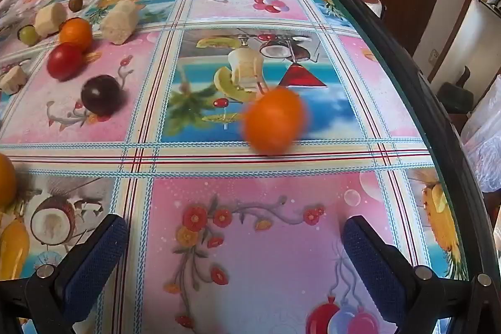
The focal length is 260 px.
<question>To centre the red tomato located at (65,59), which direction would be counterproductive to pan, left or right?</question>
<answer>right</answer>
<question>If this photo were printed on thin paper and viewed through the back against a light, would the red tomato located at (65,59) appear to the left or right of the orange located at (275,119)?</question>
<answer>right</answer>
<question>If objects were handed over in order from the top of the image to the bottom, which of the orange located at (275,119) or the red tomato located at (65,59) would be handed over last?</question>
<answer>the orange</answer>
